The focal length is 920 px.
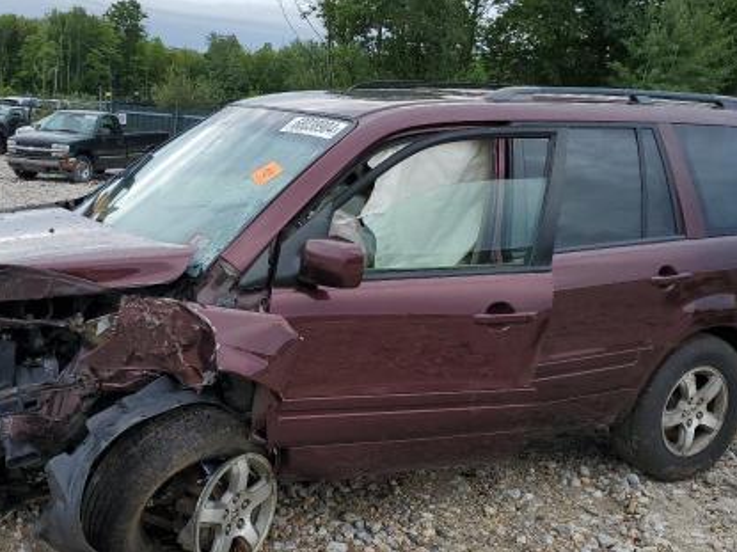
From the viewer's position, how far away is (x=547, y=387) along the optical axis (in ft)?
13.6

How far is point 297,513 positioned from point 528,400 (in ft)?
3.81

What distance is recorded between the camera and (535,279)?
4.01 m

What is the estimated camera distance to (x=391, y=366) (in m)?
3.69

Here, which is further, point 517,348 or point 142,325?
point 517,348

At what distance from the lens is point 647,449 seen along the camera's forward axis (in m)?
4.77

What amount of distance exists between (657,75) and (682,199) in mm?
30952

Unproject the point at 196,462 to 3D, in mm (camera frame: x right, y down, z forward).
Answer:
(-628, 680, 3282)

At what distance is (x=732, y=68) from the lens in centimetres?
3751

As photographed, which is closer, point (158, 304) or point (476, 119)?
point (158, 304)

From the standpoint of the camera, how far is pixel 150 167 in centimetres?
459

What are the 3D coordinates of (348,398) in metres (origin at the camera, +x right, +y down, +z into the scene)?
(-0.08, 0.49, 3.62)

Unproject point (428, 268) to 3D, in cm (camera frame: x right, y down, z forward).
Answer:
(24, -3, 380)

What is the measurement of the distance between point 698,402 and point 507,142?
6.14 ft

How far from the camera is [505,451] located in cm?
419

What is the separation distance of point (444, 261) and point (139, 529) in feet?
5.34

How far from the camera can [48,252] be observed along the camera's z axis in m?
3.38

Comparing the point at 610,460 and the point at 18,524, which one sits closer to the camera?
the point at 18,524

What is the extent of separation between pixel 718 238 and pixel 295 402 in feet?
8.15

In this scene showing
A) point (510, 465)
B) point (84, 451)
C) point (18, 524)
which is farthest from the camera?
point (510, 465)

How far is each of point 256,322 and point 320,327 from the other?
282 millimetres

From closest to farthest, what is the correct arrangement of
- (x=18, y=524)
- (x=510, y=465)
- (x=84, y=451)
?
1. (x=84, y=451)
2. (x=18, y=524)
3. (x=510, y=465)

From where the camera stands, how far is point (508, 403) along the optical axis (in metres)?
4.04
